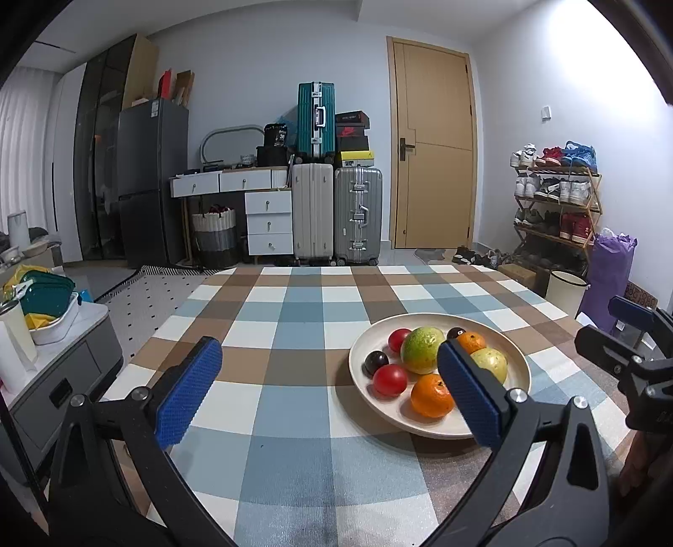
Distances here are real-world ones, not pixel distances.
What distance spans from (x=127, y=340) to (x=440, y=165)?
134.02 inches

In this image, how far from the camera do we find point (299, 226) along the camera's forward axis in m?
2.34

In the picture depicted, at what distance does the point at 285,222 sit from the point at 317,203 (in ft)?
1.12

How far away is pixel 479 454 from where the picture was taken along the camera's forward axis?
175 millimetres

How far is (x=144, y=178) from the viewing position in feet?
6.78

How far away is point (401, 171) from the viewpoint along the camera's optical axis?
277.1cm

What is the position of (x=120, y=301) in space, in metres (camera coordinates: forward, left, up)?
(1.602, 1.715, -0.309)

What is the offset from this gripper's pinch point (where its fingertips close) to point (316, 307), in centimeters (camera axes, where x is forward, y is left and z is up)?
(37.4, 2.6, -5.2)

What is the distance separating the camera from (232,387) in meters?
0.28

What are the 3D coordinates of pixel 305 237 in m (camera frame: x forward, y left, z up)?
(2.376, 0.220, 0.235)

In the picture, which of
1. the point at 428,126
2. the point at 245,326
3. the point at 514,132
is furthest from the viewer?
the point at 428,126

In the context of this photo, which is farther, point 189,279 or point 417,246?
point 417,246

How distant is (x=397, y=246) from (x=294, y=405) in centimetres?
294.4

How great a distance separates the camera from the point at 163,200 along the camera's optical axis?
2.13 m

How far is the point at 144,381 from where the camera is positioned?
26.0cm

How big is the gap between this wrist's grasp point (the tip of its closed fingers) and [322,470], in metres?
0.16

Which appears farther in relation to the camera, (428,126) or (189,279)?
(428,126)

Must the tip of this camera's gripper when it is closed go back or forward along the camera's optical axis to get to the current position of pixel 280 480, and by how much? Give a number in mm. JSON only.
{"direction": "forward", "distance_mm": 37}

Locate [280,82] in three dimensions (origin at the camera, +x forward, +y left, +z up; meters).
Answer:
(2.330, 0.546, 2.013)

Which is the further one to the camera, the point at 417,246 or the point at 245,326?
the point at 417,246

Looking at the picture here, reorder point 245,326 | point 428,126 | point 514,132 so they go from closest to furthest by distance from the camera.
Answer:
1. point 245,326
2. point 514,132
3. point 428,126

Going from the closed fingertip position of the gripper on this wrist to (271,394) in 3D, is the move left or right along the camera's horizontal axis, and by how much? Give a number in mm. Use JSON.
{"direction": "left", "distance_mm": 71}

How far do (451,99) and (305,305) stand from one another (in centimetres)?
327.8

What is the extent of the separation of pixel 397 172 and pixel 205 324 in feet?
9.19

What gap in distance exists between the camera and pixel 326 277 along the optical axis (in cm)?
66.3

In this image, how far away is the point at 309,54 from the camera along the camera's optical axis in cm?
224.0

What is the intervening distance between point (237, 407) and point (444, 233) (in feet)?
10.53
